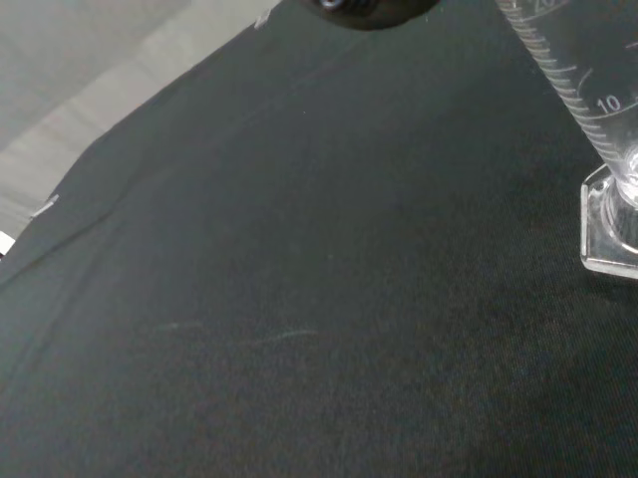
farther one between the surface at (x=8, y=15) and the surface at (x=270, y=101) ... The surface at (x=8, y=15)
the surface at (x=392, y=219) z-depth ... 0.250 m
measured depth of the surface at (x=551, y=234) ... 0.188 m
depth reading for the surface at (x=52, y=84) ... 1.533 m
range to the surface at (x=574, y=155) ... 0.207 m
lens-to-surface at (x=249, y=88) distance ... 0.540 m
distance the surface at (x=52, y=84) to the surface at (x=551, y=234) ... 1.584 m
